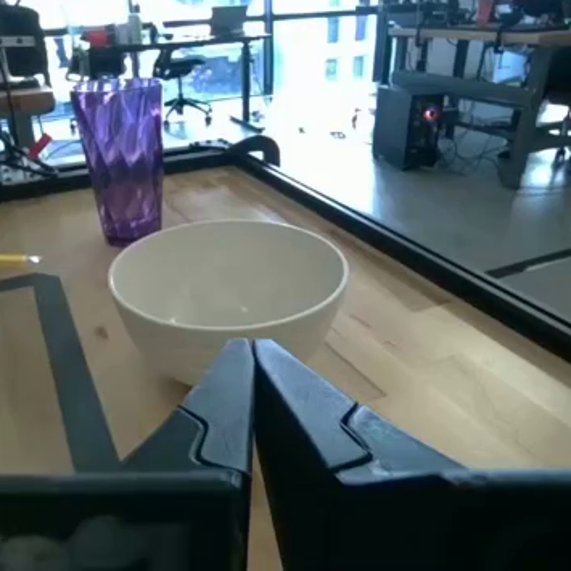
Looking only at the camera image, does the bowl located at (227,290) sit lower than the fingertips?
No.

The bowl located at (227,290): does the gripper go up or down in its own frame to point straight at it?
Down.

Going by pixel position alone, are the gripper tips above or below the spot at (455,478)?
Above.

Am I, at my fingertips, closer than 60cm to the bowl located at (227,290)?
Yes.

